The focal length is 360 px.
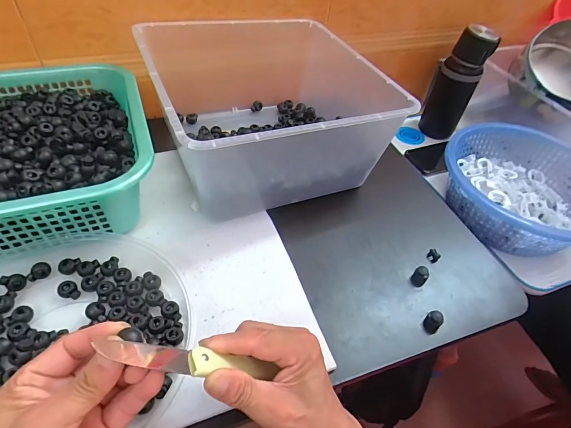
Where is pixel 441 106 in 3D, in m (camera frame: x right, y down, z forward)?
(0.334, -0.230, 0.764)

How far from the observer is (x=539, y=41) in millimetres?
762

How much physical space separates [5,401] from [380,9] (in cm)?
72.7

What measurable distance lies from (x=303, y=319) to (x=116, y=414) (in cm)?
19.2

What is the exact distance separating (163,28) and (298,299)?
1.438 feet

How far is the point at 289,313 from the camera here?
1.241 feet

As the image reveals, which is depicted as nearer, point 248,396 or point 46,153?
point 248,396

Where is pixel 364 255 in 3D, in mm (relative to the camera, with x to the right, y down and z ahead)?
(101, 53, 453)

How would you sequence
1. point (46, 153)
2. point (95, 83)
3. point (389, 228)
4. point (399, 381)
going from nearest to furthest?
point (46, 153) < point (389, 228) < point (95, 83) < point (399, 381)

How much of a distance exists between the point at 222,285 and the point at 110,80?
1.160ft

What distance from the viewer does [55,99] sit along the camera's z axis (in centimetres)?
49.4

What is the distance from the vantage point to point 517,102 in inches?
28.33

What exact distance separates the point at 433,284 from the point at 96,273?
38.3 centimetres

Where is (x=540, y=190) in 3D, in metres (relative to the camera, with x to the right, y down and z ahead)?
(0.472, -0.044, 0.658)

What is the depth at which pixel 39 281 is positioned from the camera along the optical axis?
37.5 centimetres

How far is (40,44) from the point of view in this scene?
1.612 feet

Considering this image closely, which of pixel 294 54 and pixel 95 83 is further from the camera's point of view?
pixel 294 54

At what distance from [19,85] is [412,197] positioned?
1.900 feet

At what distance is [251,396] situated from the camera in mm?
256

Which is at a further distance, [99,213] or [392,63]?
[392,63]

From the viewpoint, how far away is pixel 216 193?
1.385 ft

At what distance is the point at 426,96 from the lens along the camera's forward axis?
0.785m

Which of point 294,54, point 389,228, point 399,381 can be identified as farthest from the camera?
point 399,381
